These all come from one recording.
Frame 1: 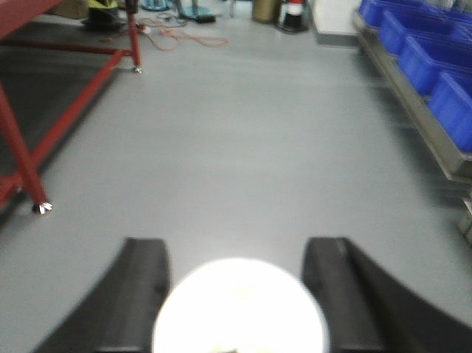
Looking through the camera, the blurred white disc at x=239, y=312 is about 0.2 m away.
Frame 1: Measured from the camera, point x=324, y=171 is 1.8 m away.
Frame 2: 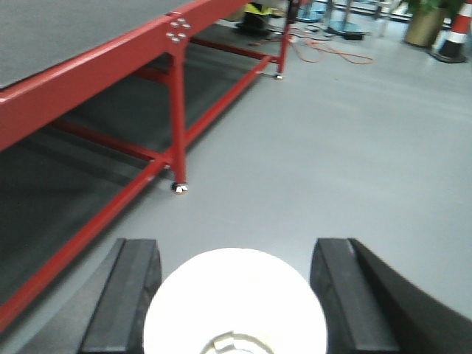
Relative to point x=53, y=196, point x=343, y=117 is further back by 0.7 m.
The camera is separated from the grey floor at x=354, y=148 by 2.0 m.
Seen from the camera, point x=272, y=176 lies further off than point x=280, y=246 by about 0.3 m.
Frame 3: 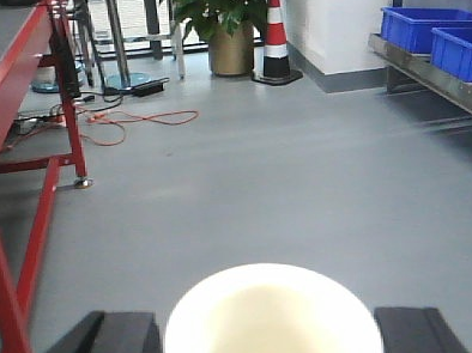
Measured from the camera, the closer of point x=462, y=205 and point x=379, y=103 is point x=462, y=205.
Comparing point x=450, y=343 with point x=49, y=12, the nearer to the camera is point x=450, y=343.
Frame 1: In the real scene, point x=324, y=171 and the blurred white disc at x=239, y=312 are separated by 1.7 m, point to point.
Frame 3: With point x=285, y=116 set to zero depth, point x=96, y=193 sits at -0.7 m.
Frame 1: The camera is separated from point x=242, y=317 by 0.2 m.
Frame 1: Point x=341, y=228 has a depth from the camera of 1.6 m.
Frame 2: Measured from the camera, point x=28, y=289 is 1.1 m away.
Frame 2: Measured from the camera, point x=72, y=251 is 1.2 m away.
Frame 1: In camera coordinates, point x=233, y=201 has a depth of 1.6 m.
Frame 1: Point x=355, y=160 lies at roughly 1.9 m from the camera.
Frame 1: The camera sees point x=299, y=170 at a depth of 1.8 m.
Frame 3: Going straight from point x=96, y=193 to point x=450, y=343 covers 2.4 m.
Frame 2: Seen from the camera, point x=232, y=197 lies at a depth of 1.7 m.
